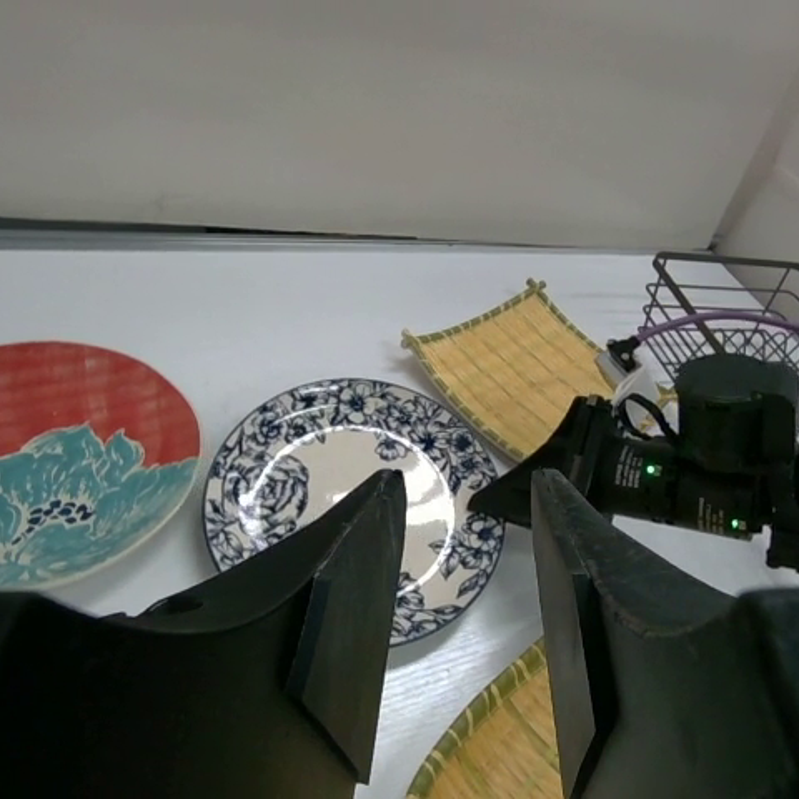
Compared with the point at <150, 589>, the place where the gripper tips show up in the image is higher.
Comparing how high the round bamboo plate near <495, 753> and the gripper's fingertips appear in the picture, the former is lower.
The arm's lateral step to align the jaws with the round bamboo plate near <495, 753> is 0.9cm right.
